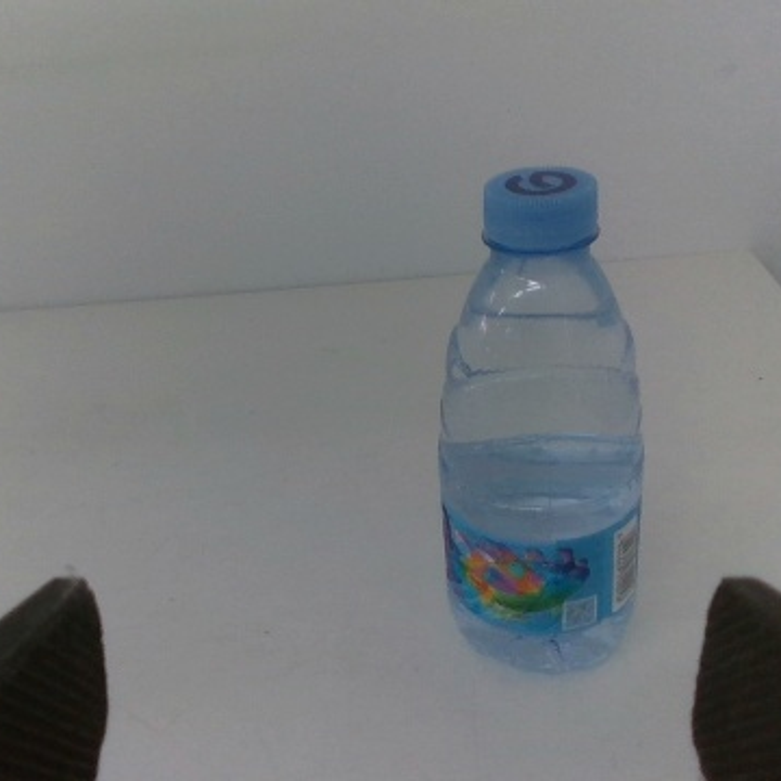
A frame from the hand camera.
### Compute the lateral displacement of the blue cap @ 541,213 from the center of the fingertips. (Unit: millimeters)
42 millimeters to the right

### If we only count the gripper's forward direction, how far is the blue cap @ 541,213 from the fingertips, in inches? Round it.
6 inches

